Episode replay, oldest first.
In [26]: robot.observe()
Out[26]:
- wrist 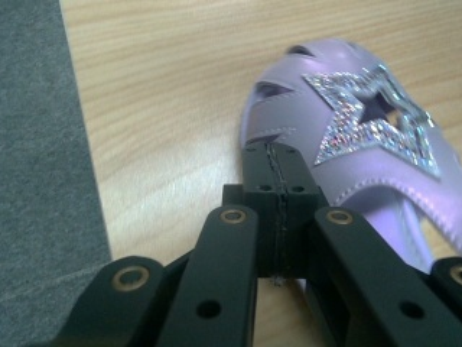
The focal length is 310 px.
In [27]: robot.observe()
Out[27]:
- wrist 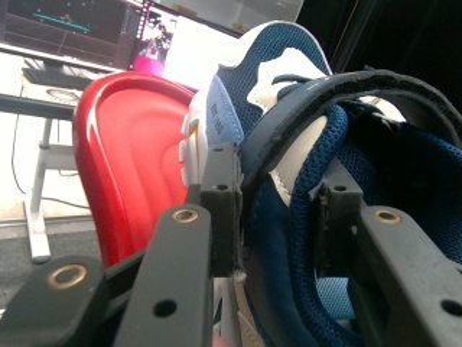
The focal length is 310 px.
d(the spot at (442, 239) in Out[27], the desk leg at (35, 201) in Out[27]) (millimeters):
1857
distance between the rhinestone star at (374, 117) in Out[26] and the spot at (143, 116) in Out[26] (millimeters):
98
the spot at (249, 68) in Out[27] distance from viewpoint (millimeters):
163
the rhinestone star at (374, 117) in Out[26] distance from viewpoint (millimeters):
122
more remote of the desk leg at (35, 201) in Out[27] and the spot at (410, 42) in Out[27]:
desk leg at (35, 201) in Out[27]
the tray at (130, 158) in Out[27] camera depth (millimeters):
222
